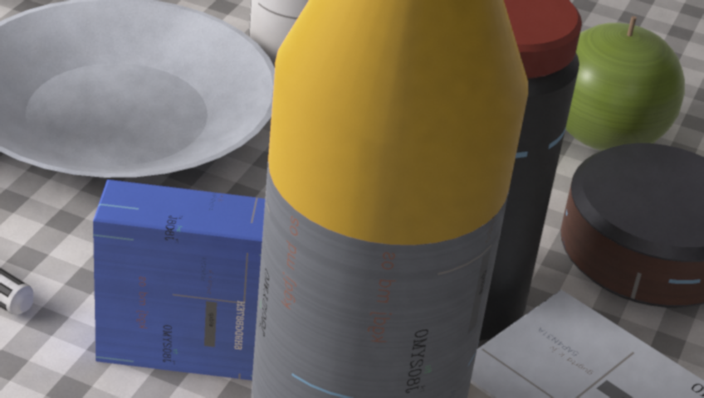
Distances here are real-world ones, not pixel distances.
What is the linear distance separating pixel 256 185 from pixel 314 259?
25.5 centimetres

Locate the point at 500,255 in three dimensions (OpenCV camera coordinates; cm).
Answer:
(5.9, 2.3, 58.2)

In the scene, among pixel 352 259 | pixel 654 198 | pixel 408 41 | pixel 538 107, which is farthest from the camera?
pixel 654 198

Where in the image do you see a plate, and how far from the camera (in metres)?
(128, 87), 0.738 metres

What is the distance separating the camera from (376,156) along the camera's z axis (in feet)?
1.340

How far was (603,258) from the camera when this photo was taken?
0.641 meters

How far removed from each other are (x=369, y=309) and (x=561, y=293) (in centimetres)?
18.2

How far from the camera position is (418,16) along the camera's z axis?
39.6 centimetres

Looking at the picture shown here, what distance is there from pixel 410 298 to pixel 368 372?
3.3cm

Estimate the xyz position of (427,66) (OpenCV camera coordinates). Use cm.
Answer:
(2.1, -3.6, 40.0)

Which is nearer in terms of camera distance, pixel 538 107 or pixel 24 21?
pixel 538 107

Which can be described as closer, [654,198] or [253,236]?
[253,236]

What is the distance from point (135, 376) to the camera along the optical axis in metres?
0.583

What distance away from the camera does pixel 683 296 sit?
639 millimetres

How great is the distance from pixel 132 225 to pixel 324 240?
0.132 metres

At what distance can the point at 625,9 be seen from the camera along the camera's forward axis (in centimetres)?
85.9

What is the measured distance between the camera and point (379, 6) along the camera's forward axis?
39.7cm

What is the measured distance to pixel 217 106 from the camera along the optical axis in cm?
72.8
